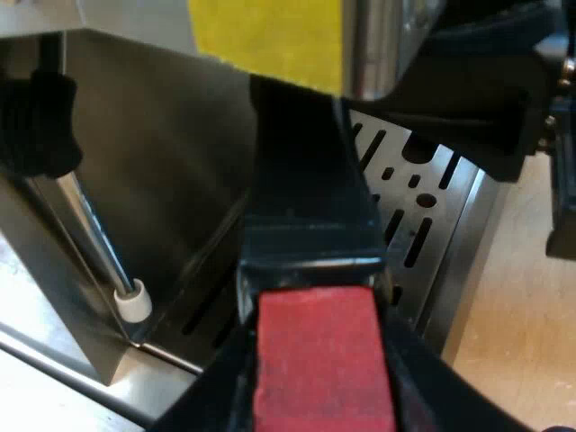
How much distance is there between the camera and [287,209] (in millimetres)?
98

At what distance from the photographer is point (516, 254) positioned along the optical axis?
34.5 cm

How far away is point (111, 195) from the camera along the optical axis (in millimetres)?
198

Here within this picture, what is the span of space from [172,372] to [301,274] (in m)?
0.16

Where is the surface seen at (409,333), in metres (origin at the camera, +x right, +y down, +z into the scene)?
(0.021, 0.019, 0.100)

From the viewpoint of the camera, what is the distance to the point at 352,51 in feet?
0.26

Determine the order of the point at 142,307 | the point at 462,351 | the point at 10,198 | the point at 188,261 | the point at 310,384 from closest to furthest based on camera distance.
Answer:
1. the point at 310,384
2. the point at 10,198
3. the point at 142,307
4. the point at 188,261
5. the point at 462,351

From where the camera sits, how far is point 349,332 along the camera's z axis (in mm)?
87

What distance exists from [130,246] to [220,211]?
7.1cm

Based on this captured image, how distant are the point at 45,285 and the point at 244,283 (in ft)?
0.42

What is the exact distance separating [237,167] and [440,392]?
8.58 inches

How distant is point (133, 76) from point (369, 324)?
0.14 m

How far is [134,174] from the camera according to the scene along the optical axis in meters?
0.21

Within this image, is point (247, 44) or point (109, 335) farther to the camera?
point (109, 335)

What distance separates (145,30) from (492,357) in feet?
0.86

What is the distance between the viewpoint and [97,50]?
17.1 centimetres

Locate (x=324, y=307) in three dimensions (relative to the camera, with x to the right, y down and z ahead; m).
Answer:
(0.005, 0.013, 0.089)

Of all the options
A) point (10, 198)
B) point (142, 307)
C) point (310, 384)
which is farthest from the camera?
point (142, 307)

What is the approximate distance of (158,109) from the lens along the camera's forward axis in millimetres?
210

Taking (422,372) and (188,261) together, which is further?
(188,261)

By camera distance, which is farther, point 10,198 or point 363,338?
point 10,198

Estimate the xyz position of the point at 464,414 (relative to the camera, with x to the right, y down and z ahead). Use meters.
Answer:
(0.023, 0.025, 0.076)

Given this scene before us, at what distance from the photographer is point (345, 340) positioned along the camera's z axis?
0.09 metres
